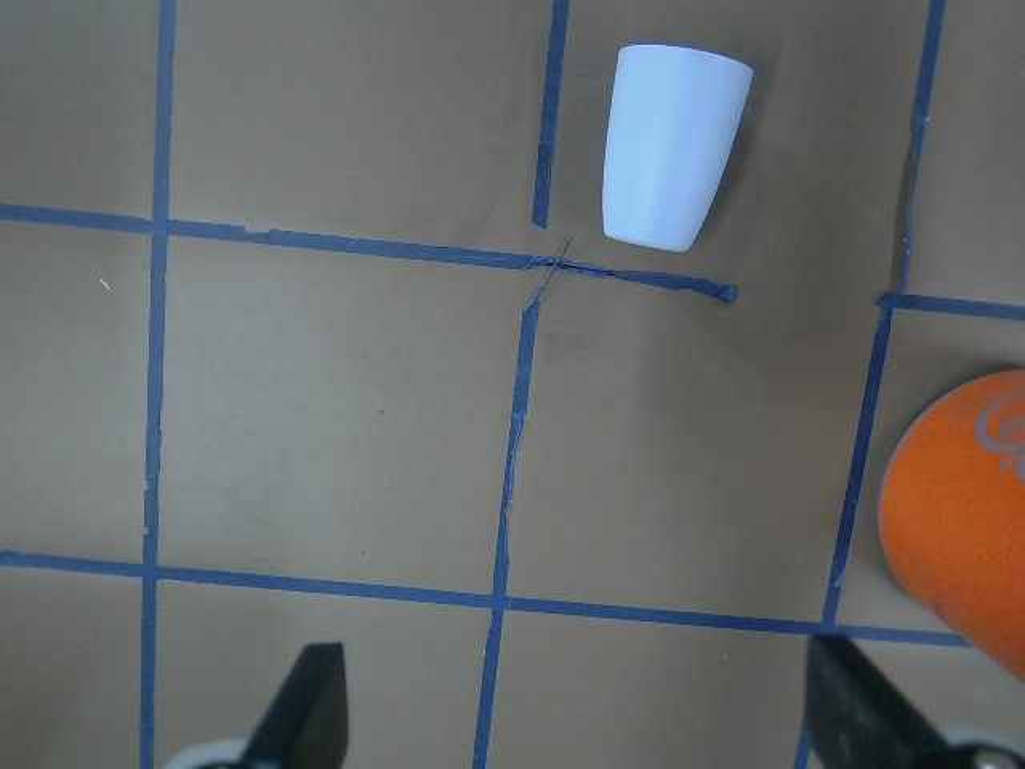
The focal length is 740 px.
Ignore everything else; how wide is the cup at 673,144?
7.2 cm
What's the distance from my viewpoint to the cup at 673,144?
41.5 cm
